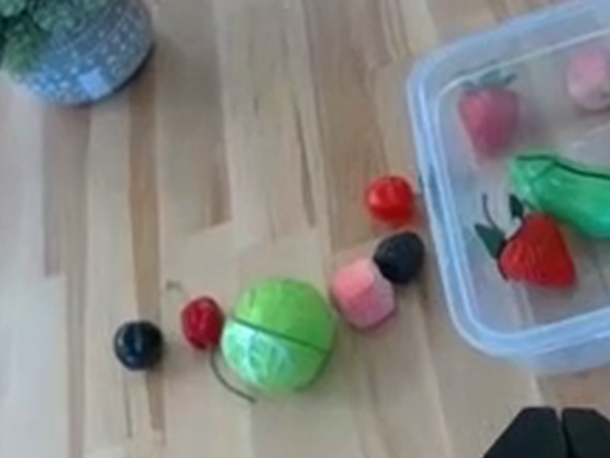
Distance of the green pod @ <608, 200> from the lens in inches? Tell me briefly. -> From the lens, the green pod @ <608, 200> is about 15.5in away.
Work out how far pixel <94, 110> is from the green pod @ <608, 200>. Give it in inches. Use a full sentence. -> In the real scene, pixel <94, 110> and the green pod @ <608, 200> are separated by 13.8in, point to point.
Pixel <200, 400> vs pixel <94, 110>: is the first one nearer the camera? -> yep
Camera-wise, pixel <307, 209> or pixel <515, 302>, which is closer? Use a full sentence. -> Weighing pixel <307, 209> against pixel <515, 302> for camera distance, the nearer is pixel <515, 302>.
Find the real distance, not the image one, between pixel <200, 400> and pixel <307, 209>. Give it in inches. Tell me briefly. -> Measured in 3D, the distance from pixel <200, 400> to pixel <307, 209> is 4.5in.
